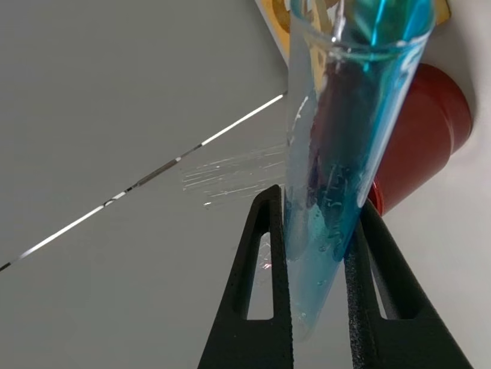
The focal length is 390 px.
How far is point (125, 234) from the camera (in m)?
0.39
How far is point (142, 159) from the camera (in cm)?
38.3
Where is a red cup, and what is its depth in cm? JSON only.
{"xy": [434, 124], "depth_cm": 23.5}
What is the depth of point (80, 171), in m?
0.36
